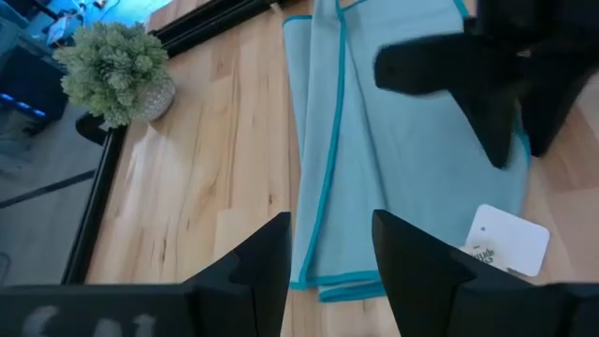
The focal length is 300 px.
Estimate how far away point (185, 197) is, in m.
0.392
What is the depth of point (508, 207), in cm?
22.7
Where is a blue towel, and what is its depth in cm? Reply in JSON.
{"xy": [394, 158], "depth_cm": 28.4}
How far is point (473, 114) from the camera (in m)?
0.213
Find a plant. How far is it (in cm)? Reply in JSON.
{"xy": [115, 59], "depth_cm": 38.0}
